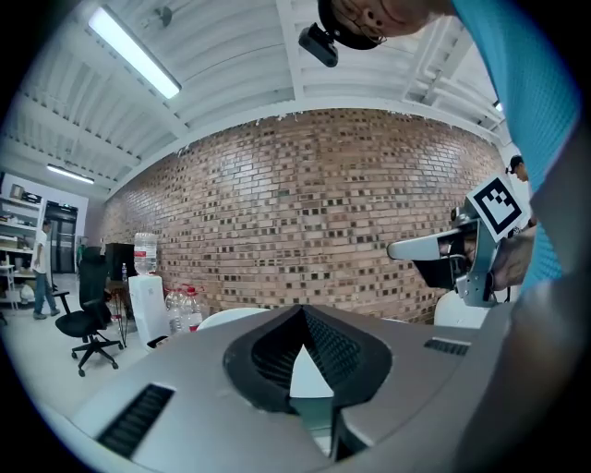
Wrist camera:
<question>Could you work out the distance between the point at (237, 149) and the point at (360, 219)? I need it in centimetres. Leave out the unit.</question>
<answer>132.7</answer>
<question>Guess how far the point at (237, 149) is from the lens. I need it in centimetres. Leave out the unit.</question>
<answer>121.7</answer>
<question>Depth comparison between the point at (360, 219) and the point at (211, 204): which is farther?</question>
<answer>point at (211, 204)</answer>
<question>Please tell me the depth of the point at (374, 215) as seen from the camera. I need it in centimetres. Leave out the unit.</question>
<answer>100.2</answer>
<question>Give me the direct distance from the point at (211, 204) to the point at (372, 127). I need it in centimetres. Leave out the unit.</question>
<answer>173.6</answer>
<question>What's the depth of the point at (372, 127) in this frame? I need it in centimetres. Leave out the unit.</question>
<answer>107.4</answer>
<question>At what distance from the camera does the point at (354, 130) appear? I need it in centimetres. Leave out the unit.</question>
<answer>109.0</answer>
